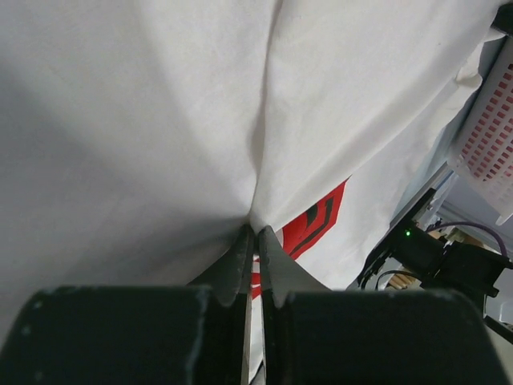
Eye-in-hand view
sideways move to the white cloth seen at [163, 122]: left by 0.024m
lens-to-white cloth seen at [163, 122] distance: 0.083m
